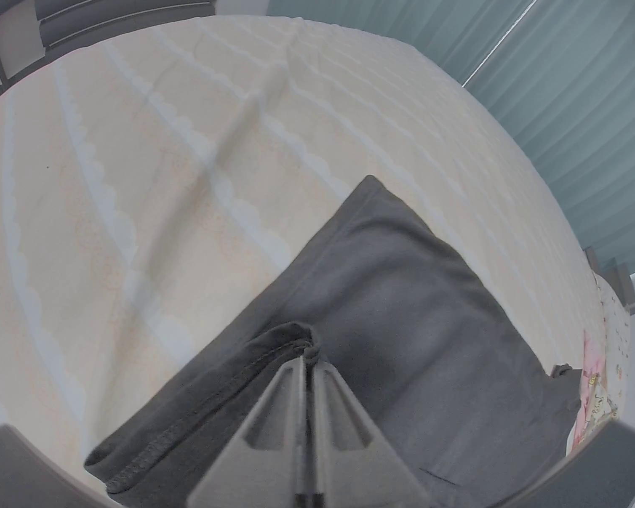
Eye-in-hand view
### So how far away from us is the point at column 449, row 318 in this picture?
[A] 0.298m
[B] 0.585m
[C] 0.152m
C

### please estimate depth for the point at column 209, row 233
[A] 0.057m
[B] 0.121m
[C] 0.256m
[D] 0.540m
B

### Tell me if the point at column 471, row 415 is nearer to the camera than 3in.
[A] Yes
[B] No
B

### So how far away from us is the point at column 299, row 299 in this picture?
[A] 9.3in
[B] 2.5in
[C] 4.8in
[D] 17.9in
C

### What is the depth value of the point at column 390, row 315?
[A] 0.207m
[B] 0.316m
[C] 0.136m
C

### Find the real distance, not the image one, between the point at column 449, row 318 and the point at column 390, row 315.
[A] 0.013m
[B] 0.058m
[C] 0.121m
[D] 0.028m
B

